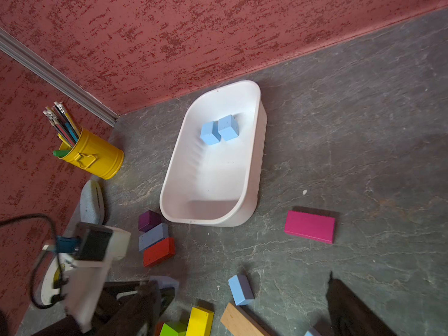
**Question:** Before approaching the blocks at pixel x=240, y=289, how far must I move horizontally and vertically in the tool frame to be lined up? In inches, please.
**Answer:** left: 0.1 in; down: 5.6 in

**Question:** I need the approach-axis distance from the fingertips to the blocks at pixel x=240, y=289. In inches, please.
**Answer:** 4.3 in

